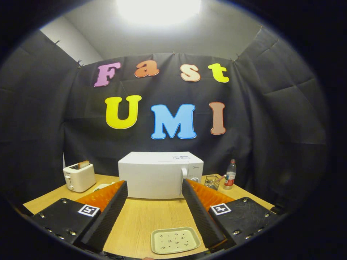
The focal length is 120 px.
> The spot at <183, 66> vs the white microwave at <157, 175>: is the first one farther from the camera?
yes
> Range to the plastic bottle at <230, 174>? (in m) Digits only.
0.585
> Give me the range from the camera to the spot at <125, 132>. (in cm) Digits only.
84.8
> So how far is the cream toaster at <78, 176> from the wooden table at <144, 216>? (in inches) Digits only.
15.7
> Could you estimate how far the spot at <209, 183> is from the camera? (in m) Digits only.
0.584
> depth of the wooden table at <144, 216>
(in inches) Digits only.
13.4
